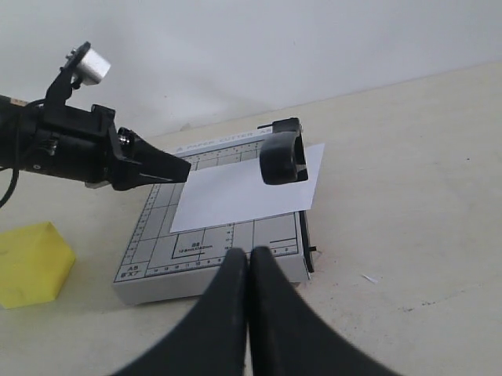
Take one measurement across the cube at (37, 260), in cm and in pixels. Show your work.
Physical size ≈ 8.4 cm
Edge pixels: (37, 224), (37, 302)
Apparent size = 302 − 224 = 78 px
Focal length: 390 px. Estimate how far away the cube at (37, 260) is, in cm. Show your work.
Depth = focal length × physical size ÷ apparent size = 390 × 8.4 ÷ 78 = 42.0 cm
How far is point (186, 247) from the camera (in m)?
0.372
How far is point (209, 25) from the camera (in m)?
0.565
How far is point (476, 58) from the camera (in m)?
0.579
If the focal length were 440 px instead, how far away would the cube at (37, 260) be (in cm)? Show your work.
Depth = focal length × physical size ÷ apparent size = 440 × 8.4 ÷ 78 = 47.4 cm
